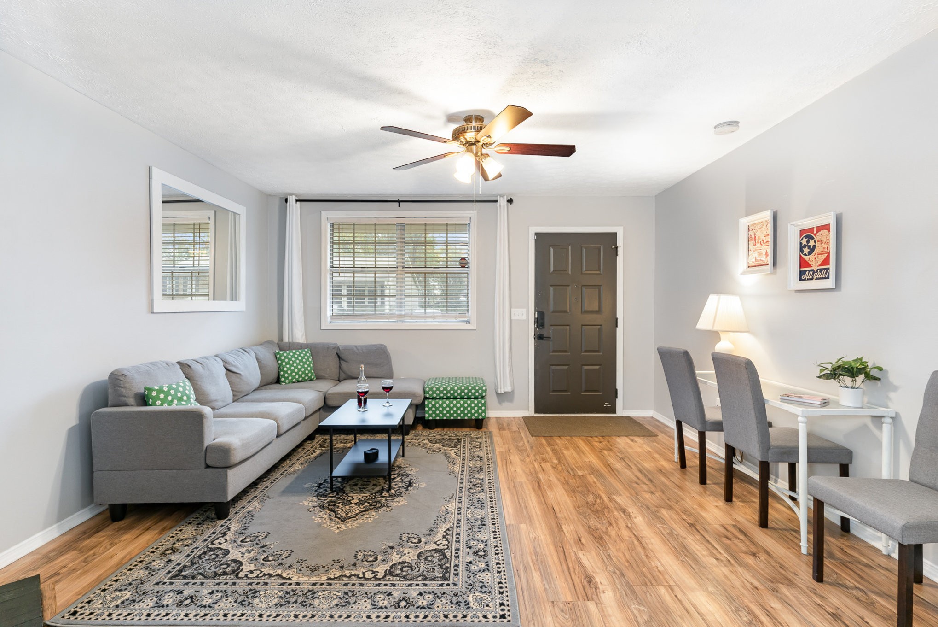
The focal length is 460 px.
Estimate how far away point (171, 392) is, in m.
2.885
